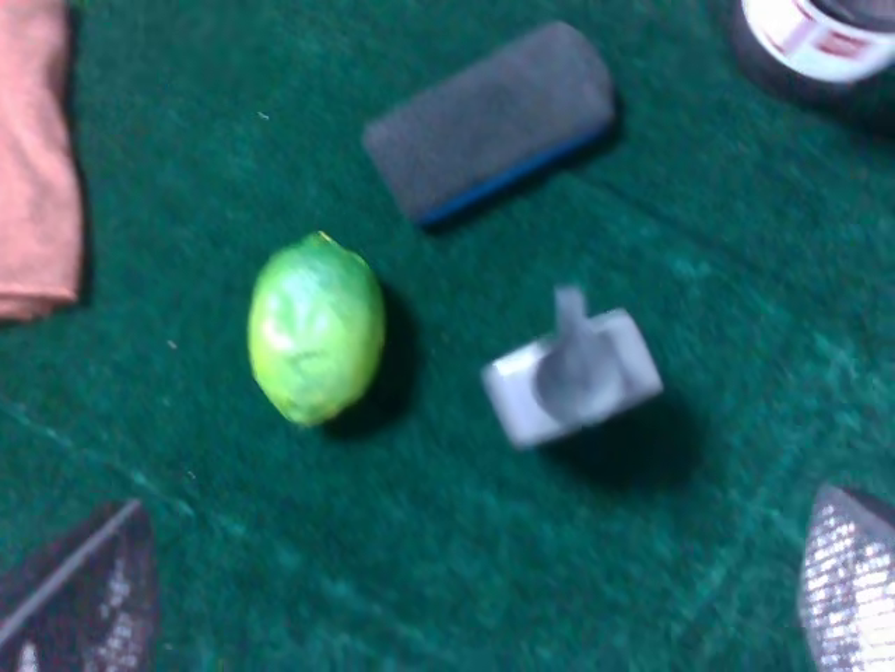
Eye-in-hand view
Which way is the orange towel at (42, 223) from the gripper, left or right? Answer: Left.
The orange towel: how far in front of the fingers, along the direction the hand points? Round it. Spell it out. Answer: Thirty-three centimetres.
